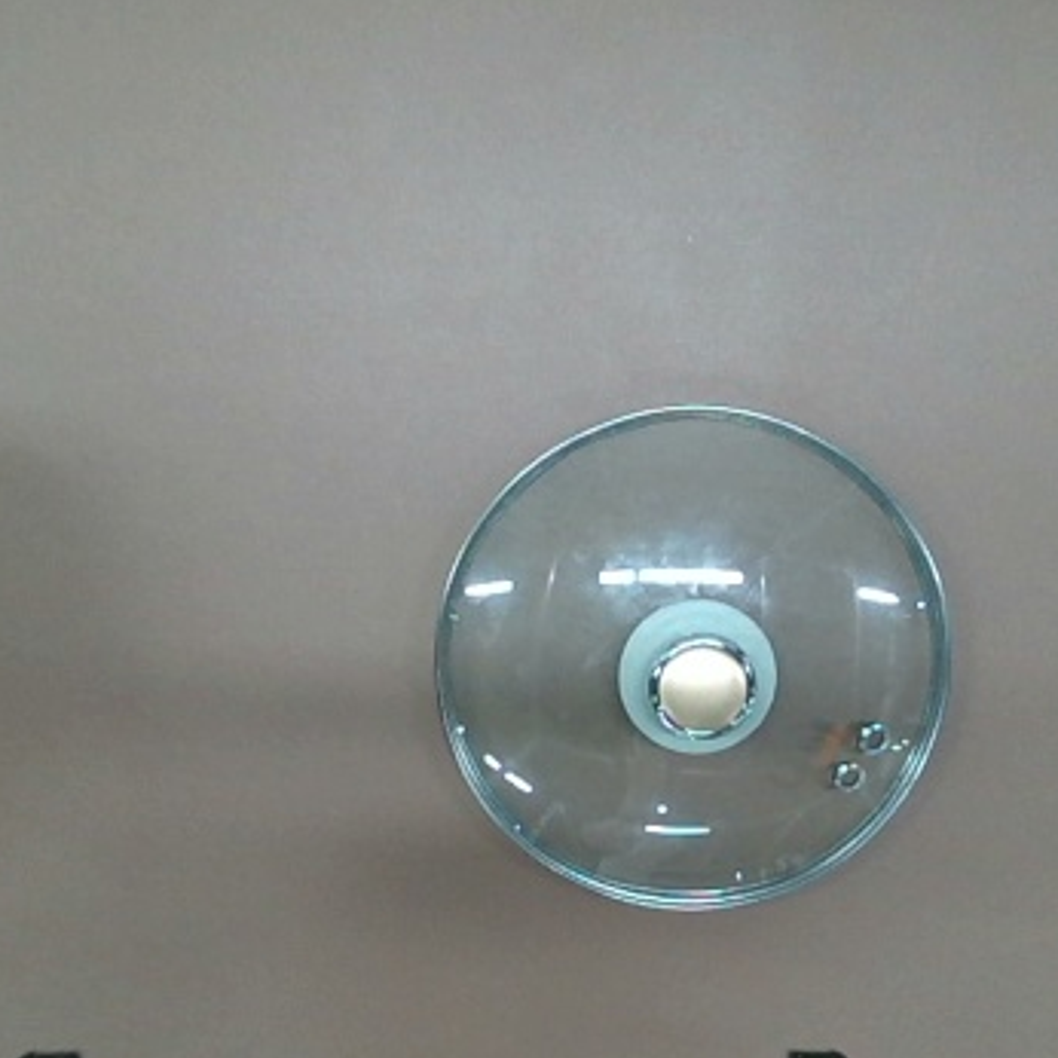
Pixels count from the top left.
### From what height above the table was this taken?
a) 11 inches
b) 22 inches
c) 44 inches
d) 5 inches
b

